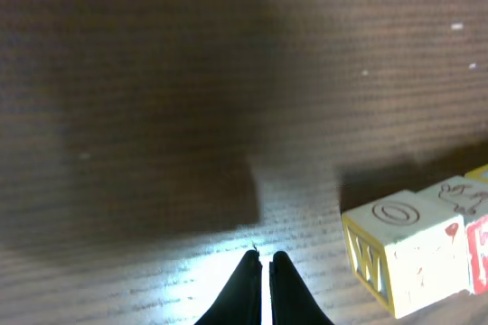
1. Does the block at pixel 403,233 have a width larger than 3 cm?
yep
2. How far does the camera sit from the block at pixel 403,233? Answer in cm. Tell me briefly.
The block at pixel 403,233 is at a depth of 9.8 cm.
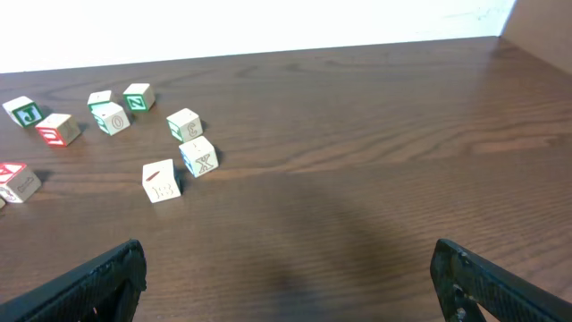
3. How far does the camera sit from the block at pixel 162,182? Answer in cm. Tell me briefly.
The block at pixel 162,182 is at a depth of 28.9 cm.
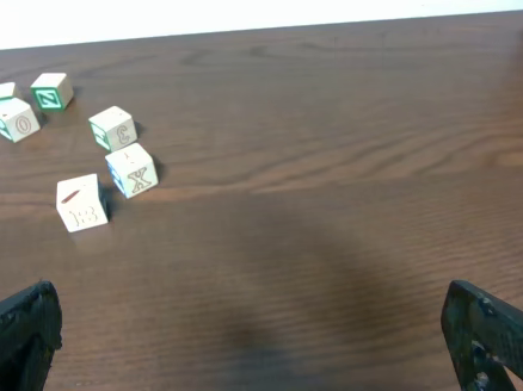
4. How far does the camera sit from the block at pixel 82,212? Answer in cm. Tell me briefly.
The block at pixel 82,212 is at a depth of 29.3 cm.
